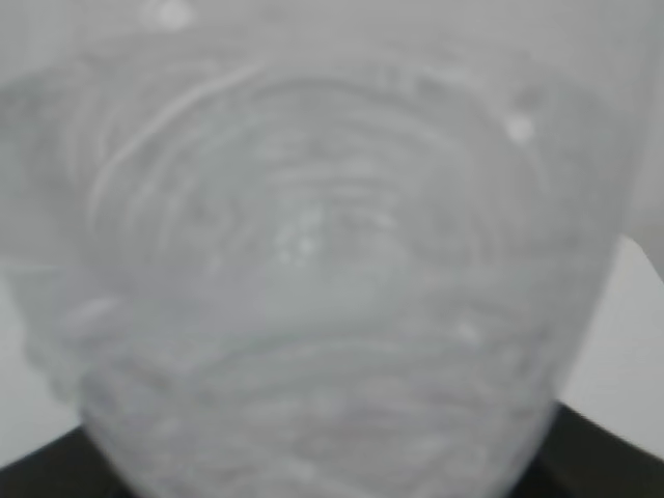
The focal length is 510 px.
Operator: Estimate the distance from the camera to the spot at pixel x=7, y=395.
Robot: Approximately 322 mm.
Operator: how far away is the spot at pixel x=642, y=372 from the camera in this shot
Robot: Approximately 338 mm.
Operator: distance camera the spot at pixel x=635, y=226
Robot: Looks like 475 mm.
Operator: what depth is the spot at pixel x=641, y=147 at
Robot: Close to 436 mm.
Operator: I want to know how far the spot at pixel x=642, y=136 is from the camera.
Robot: Somewhere near 431 mm.
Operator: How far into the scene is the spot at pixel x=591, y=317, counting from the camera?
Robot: Depth: 380 mm.
